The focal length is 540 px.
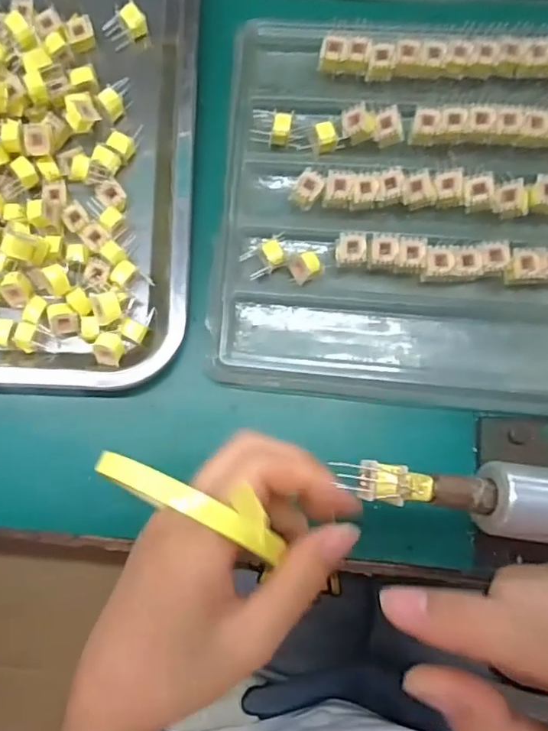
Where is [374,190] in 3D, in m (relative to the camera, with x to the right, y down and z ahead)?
(0.046, -0.091, 0.315)

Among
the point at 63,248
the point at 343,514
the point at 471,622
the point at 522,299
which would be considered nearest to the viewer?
the point at 471,622

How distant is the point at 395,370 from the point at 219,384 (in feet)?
0.32

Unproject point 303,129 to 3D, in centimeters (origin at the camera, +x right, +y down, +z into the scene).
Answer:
(1.0, -13.4, 33.5)

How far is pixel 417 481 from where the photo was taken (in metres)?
0.20

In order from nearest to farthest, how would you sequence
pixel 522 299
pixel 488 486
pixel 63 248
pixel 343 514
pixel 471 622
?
pixel 471 622 < pixel 488 486 < pixel 343 514 < pixel 63 248 < pixel 522 299

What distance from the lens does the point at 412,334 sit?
1.058 feet

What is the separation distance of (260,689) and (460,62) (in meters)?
0.44

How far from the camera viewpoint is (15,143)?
29.0 cm

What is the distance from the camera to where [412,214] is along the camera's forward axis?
33.2 centimetres

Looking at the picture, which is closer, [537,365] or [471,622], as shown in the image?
[471,622]

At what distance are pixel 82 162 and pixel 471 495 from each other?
0.25m

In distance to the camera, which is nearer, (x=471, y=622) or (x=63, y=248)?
(x=471, y=622)

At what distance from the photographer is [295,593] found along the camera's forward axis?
0.718ft

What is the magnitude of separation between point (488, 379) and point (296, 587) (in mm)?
174

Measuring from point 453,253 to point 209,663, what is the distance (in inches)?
9.23

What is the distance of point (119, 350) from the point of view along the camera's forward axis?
11.34 inches

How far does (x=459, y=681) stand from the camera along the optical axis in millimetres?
183

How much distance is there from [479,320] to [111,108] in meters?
0.24

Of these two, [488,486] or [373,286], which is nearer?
[488,486]

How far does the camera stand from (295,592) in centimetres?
21.9

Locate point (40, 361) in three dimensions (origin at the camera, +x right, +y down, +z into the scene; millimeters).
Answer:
(-140, -2, 297)

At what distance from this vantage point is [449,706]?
0.18 m
